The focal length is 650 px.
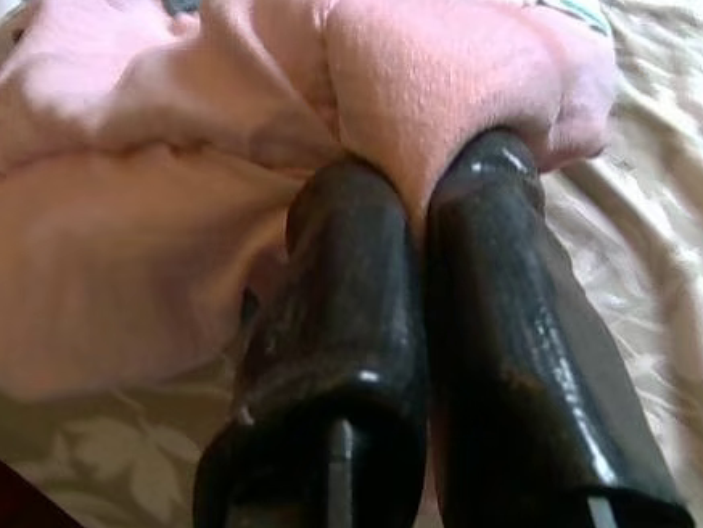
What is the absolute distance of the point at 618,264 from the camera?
1.221ft

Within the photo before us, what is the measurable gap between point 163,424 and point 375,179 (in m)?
0.312

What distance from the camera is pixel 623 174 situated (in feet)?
1.316

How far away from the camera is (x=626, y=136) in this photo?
0.418 metres

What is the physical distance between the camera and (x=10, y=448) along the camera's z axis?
0.409m

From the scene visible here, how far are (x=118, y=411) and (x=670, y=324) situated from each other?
0.311 metres

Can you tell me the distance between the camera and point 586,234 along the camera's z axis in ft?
1.260

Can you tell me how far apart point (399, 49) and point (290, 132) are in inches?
0.87

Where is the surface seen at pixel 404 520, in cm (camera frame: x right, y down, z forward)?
(0.6, 3.1, 7.6)

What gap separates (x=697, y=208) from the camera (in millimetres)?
388

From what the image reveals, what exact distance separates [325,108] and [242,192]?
22 mm

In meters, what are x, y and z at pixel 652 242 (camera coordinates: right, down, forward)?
(0.182, -0.013, 0.377)

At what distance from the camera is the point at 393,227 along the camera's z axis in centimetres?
6.3

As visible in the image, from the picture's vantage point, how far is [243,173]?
0.338ft

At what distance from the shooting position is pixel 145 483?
0.353 metres

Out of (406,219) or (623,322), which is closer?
(406,219)

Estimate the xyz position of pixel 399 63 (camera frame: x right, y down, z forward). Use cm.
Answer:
(0.6, -2.5, 7.8)

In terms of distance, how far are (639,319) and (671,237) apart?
0.201 feet

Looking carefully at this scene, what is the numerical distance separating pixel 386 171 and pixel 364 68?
16 mm
